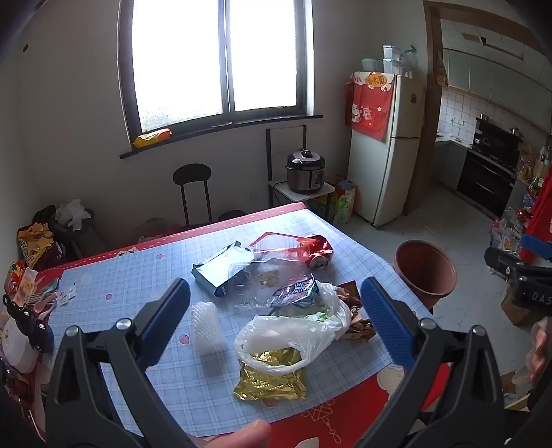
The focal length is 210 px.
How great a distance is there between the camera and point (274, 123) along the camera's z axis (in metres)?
1.479

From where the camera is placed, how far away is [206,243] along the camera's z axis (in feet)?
2.185

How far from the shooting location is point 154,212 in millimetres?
1342

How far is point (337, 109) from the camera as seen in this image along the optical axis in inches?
65.55

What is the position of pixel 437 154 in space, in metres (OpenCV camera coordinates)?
(2.322, -0.967, 2.289)

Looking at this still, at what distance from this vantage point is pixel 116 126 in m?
0.918

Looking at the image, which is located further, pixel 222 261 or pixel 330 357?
pixel 222 261

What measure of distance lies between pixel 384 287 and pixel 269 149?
4.455 feet

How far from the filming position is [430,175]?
2.515 metres

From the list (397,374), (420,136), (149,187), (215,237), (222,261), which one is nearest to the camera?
(397,374)

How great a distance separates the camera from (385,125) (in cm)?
135.9

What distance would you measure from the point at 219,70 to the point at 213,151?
2.009 ft

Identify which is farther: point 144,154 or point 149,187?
point 149,187

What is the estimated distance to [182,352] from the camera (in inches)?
14.47

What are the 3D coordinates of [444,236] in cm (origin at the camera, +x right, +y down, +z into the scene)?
(173.3, 16.0, 167.8)

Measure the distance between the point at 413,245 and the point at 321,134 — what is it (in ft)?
4.523

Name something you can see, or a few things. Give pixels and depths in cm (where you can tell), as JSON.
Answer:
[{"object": "dark rectangular packet", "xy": [221, 272], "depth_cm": 52.1}, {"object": "dented red drink can", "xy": [319, 252], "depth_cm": 56.4}, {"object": "crumpled translucent white plastic bag", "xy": [293, 331], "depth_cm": 26.9}, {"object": "flattened gold foil wrapper", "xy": [273, 379], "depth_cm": 31.1}, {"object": "white foam fruit net", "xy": [207, 327]}, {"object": "blue plaid tabletop", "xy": [138, 276], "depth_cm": 54.0}]

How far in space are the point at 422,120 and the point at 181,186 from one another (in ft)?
6.550
